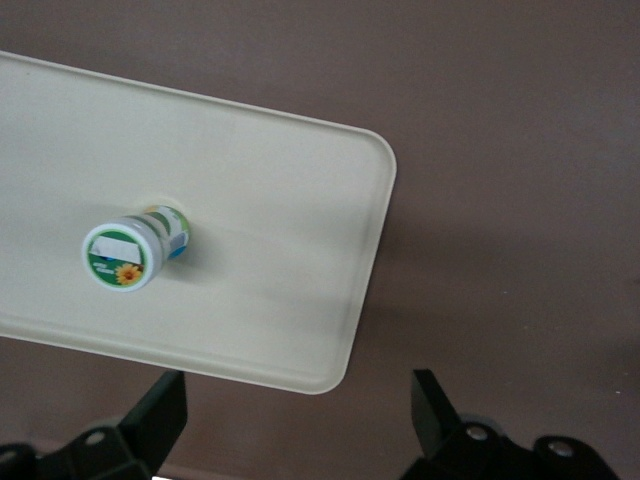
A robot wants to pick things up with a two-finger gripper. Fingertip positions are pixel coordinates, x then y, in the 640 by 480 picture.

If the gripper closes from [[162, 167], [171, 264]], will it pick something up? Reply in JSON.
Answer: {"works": false, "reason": "finger_hits_object"}

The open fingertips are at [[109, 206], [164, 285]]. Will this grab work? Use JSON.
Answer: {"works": true}

